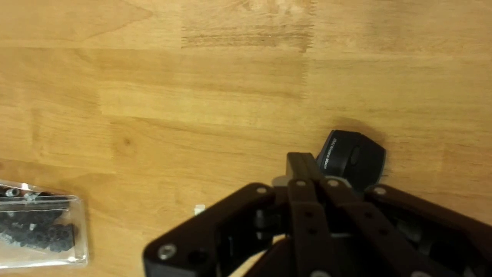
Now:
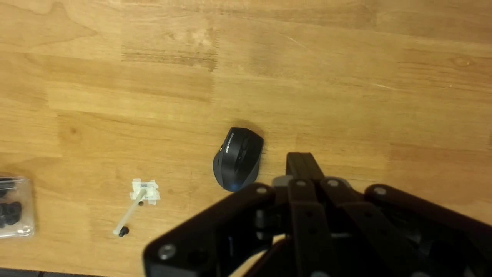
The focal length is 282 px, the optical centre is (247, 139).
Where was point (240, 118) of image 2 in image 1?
[348, 122]
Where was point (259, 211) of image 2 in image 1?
on the gripper
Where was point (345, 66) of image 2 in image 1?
out of view
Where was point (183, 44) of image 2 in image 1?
[263, 16]
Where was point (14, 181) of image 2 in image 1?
[68, 201]
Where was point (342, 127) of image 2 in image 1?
out of view
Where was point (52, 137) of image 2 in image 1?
[105, 149]
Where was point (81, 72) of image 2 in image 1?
[135, 67]
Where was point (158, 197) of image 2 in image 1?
hidden
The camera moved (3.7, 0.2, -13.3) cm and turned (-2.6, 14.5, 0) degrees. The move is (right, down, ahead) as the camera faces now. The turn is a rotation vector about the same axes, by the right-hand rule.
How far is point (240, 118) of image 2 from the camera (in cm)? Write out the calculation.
In image 1: (348, 122)
Lens distortion: small
Corrected for the turn = (348, 122) rotated by (2.6, -14.5, 0) degrees = (273, 110)
Disparity in x = 273 - 240 = 33 px
Pixels from centre = 273 - 247 = 26 px
Depth = (focal length * move right - pixels from centre * move ahead) / disparity = (282 * 3.7 - 26 * (-13.3)) / 33 = (1043.4 - (-345.8)) / 33 = 1389.2 / 33 = 42.1 cm
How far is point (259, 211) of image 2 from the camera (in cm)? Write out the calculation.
In image 1: it moves with the camera, so can't triangulate
Estimated depth ~ 11.5 cm
